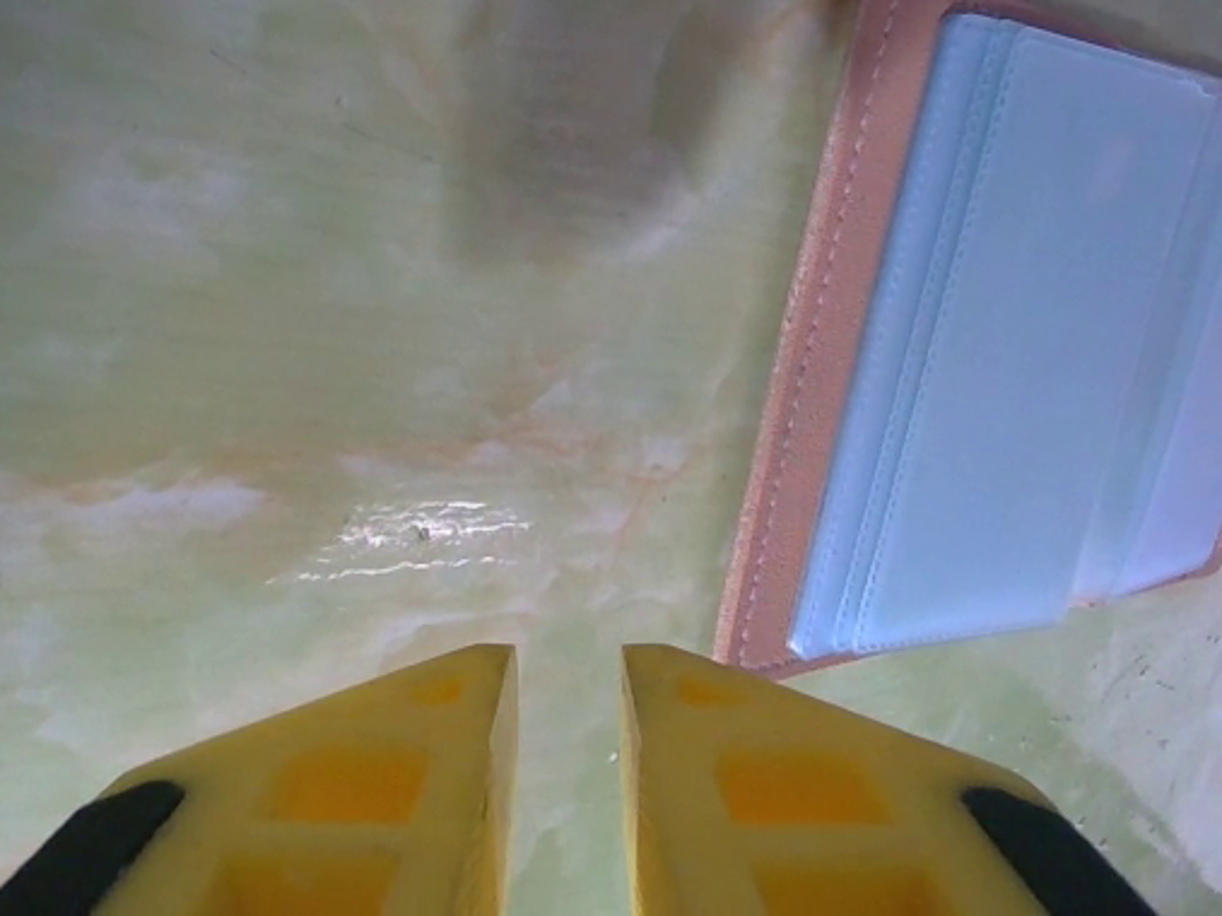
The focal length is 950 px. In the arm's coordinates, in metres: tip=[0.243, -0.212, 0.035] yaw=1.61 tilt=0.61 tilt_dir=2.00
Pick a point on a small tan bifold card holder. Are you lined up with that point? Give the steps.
Small tan bifold card holder: at (871, 560)
Going straight down, the gripper lands at: (462, 534)
Gap right in the picture ~ 0.062 m
Gap up in the picture ~ -0.017 m
Picture right, in the arm's axes = (cos(yaw), sin(yaw)) = (cos(1.61), sin(1.61)) = (-0.039, 0.999)
Picture up, in the arm's axes = (-sin(yaw), cos(yaw)) = (-0.999, -0.039)
Move = gap right * picture right + gap up * picture up = 0.062 * (-0.039, 0.999) + (-0.017) * (-0.999, -0.039) = (0.015, 0.063) m
New position = tip + move = (0.243, -0.212) + (0.015, 0.063) = (0.258, -0.149) m
Distance to move = sqrt(0.015**2 + 0.063**2) = 0.065 m
Lined up (within 0.02 m)? 0.065 >= 0.02, so no
